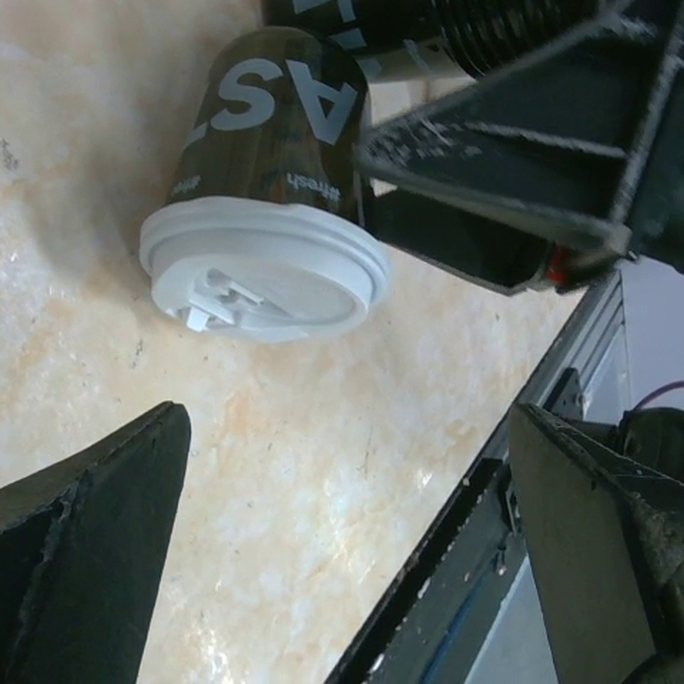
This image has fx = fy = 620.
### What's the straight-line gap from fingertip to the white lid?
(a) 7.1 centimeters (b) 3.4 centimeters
(a) 7.1 centimeters

